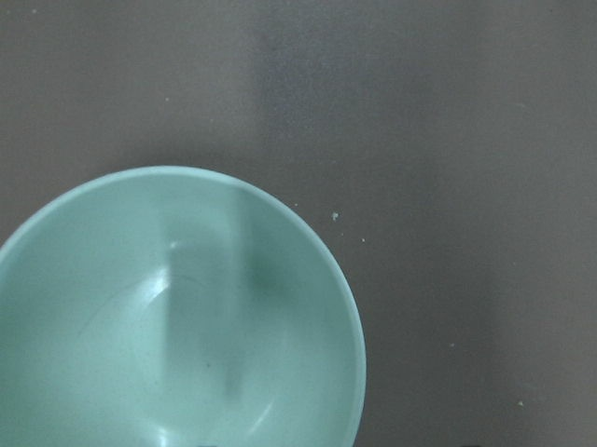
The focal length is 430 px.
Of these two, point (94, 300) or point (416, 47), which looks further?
point (416, 47)

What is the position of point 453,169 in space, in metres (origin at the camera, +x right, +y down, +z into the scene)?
(0.075, -0.026, 0.211)

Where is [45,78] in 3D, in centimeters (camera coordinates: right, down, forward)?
(-12.4, -7.0, 21.0)

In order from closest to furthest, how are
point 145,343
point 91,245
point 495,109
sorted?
1. point 91,245
2. point 145,343
3. point 495,109

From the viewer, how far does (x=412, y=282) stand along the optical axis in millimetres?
203

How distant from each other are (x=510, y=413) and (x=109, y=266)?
0.625ft

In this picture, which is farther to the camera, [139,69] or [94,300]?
[139,69]

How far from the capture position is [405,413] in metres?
0.196

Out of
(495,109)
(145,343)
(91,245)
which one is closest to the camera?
(91,245)

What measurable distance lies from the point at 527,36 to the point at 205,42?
6.45 inches

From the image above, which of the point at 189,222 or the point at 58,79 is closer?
the point at 189,222

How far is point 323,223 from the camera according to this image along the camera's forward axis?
206mm

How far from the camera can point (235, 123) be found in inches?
8.29

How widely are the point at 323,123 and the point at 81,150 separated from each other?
0.384ft

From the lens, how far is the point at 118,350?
0.193 meters

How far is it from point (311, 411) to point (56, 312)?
0.360 ft

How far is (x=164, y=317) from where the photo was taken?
7.72 inches

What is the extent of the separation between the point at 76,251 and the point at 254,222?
0.231 ft

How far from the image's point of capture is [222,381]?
0.194 m

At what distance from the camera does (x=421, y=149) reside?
21.2 cm

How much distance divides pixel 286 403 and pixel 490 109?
0.170 meters

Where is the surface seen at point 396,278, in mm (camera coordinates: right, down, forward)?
(46, 27, 203)

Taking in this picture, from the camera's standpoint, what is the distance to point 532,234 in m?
0.208
